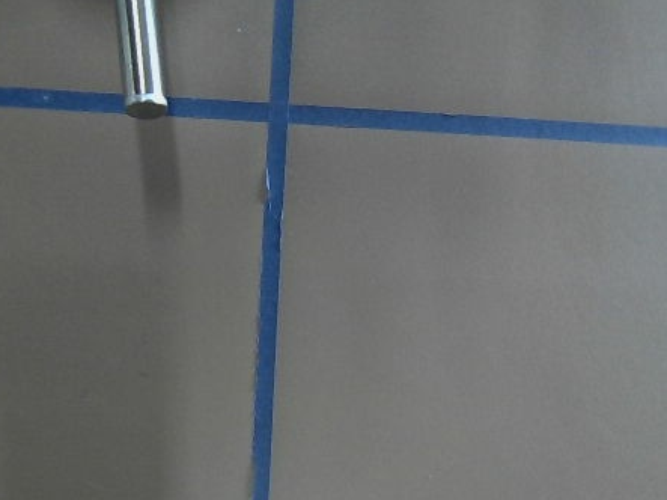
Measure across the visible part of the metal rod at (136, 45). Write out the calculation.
Physical size ≈ 1.6 cm
Opposite edges: (121, 47), (158, 43)
Apparent size = √((158 - 121)² + (47 - 43)²) = 37 px
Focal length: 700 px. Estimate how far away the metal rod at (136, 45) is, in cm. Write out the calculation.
Depth = focal length × physical size / apparent size = 700 × 1.6 / 37 = 30.3 cm
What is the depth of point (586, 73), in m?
0.369
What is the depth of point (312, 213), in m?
0.362
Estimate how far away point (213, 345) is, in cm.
36.1
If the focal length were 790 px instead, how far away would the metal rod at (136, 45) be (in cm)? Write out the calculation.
Depth = focal length × physical size / apparent size = 790 × 1.6 / 37 = 34.2 cm
